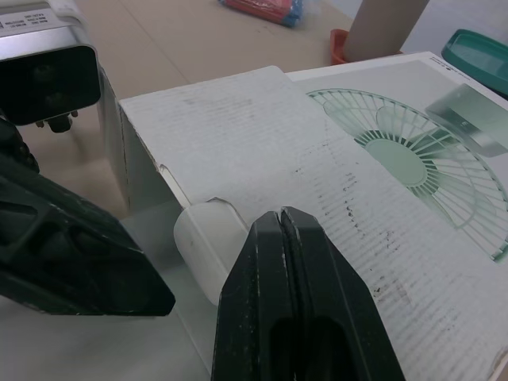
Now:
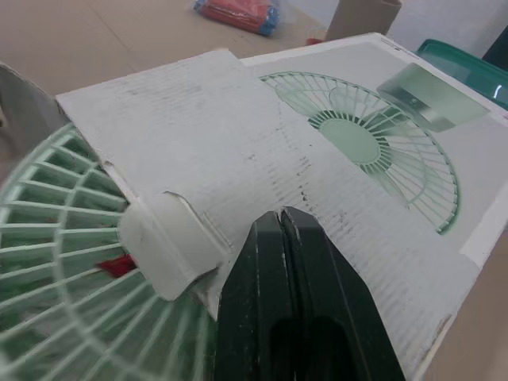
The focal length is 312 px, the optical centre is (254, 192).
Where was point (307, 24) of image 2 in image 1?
[331, 14]
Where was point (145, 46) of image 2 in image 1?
[170, 39]
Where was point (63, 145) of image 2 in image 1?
moved
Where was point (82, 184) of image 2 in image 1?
moved
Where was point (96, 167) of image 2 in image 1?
moved
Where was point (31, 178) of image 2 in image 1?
moved
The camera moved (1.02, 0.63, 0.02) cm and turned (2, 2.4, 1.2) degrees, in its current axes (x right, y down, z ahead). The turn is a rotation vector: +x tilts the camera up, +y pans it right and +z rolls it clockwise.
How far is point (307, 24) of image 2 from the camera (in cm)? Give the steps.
Match in image 1: (331, 14)
Lens distortion: small
Without the rotation = (331, 14) rotated by (-2, -2.4, -1.2) degrees = (312, 28)
Shift in x = 312 - 307 = 5 px, too small to triangulate
Depth by eye ~ 50.6 cm
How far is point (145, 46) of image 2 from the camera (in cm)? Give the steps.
Match in image 1: (170, 39)
Lens distortion: small
Without the rotation = (170, 39) rotated by (-2, -2.4, -1.2) degrees = (154, 52)
Shift in x = 154 - 145 = 9 px, too small to triangulate
Depth by eye ~ 31.6 cm
